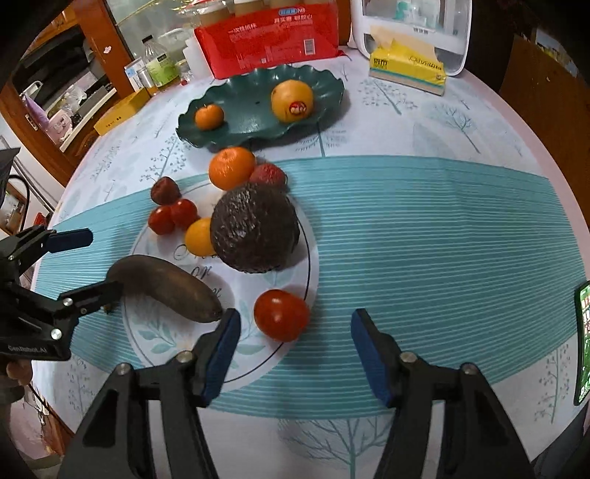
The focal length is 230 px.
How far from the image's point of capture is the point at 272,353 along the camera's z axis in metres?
0.144

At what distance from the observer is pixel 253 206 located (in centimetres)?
12.8

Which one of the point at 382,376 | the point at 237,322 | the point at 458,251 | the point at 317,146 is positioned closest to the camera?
the point at 382,376

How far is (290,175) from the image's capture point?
206 mm

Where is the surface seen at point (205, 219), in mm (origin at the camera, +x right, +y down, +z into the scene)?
(-72, -28, 168)

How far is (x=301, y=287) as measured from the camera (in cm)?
16.1

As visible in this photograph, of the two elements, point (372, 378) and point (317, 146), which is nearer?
point (372, 378)

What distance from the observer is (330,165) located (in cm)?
20.5

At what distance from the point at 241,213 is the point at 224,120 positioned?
0.224 metres

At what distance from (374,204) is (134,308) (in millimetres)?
242

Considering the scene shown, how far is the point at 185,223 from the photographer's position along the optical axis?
0.611 feet

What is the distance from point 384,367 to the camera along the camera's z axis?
0.070m

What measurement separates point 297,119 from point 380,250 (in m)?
0.176

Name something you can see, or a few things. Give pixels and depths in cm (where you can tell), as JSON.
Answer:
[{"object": "yellow tissue box", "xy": [407, 68]}, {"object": "avocado", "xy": [254, 228], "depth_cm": 12.7}, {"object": "phone", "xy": [582, 342]}, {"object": "red package", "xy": [269, 37]}, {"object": "white appliance", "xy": [412, 22]}, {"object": "stickered yellow fruit", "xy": [292, 101], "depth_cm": 20.5}]

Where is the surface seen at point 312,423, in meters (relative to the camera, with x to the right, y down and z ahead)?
(0.011, 0.114, 0.120)

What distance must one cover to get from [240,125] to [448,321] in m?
0.309

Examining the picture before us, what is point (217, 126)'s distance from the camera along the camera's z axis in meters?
0.251

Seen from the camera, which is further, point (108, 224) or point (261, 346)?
point (108, 224)
